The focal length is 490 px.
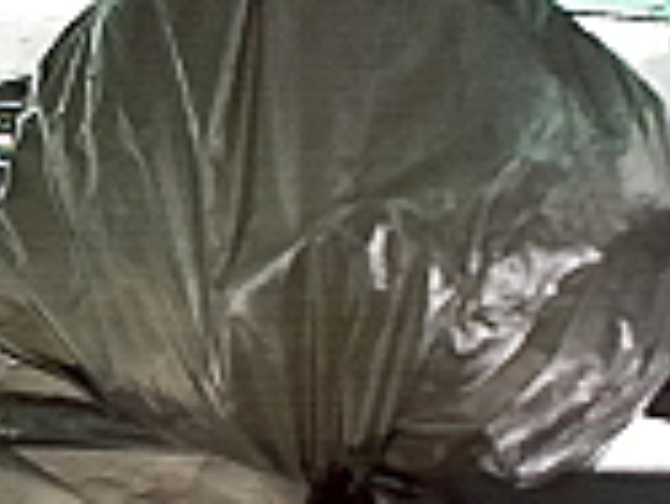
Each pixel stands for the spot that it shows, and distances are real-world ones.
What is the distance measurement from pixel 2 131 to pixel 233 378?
1.653 ft

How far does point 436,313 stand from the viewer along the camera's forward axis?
138mm

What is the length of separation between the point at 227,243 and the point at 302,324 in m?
0.030

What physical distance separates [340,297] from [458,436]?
53 millimetres

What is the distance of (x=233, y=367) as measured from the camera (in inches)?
5.15

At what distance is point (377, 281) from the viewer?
13.4 cm

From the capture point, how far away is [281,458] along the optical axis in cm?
13.7

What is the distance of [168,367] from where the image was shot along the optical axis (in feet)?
0.447

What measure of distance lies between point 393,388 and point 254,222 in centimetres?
6.0

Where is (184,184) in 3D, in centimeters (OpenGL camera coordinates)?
(-4.3, 1.9, -13.6)

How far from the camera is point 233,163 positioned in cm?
13.3

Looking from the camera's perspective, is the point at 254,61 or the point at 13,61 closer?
the point at 254,61

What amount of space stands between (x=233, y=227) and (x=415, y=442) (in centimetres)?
7.9

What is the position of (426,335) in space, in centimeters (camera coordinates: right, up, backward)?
(2.5, -2.3, -13.8)

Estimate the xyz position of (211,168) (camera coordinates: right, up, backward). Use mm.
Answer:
(-35, 23, -134)

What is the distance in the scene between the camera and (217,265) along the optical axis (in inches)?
5.17

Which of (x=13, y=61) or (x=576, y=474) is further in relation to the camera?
(x=13, y=61)

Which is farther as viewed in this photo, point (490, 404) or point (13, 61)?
point (13, 61)

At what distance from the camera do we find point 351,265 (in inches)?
5.25

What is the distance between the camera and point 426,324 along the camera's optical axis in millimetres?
138

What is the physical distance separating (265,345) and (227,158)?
0.053 metres
